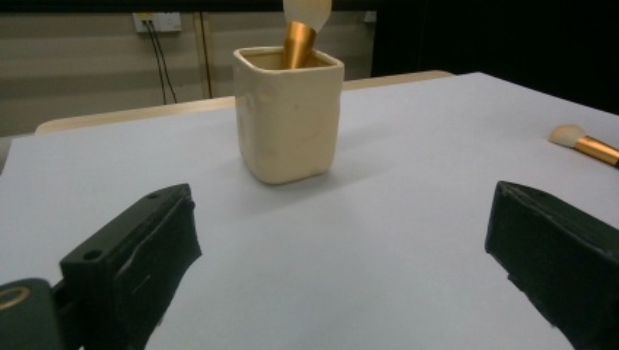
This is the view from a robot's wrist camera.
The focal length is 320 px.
Camera-to-cup at <288, 115> range? Report lengths in m. Digits only. 0.259
Camera-to-point <371, 229> range? Report lengths in m. Digits only. 0.259
Camera-to-point <422, 334> range? Report lengths in m. Digits only. 0.187
